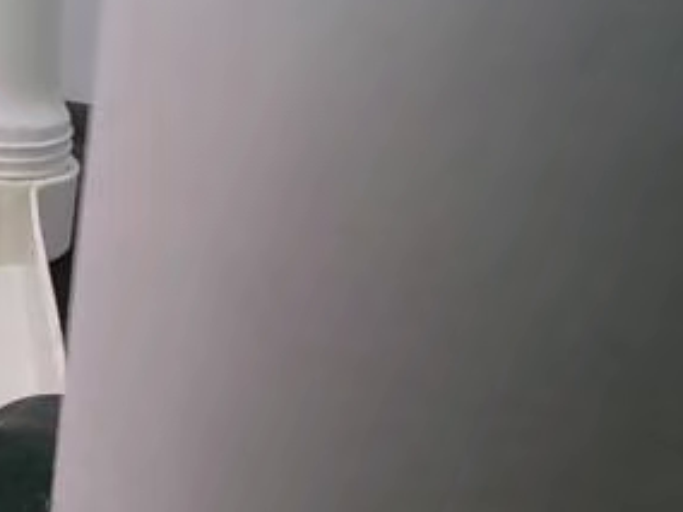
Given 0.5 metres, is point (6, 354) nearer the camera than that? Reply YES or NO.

YES

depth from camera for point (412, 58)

0.050 metres

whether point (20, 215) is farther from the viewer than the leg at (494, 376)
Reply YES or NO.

YES

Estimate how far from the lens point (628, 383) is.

0.053 metres

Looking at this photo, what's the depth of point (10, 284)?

0.312 metres

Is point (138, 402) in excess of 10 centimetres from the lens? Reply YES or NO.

NO

